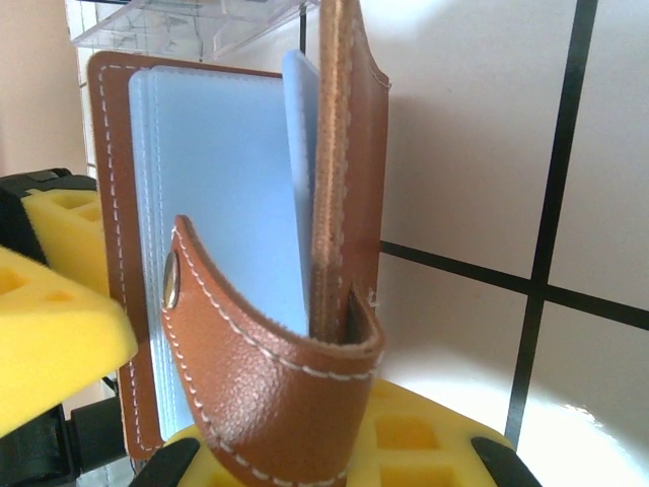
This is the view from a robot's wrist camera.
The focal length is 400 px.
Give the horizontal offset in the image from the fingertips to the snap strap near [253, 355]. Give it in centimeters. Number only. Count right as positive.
-1
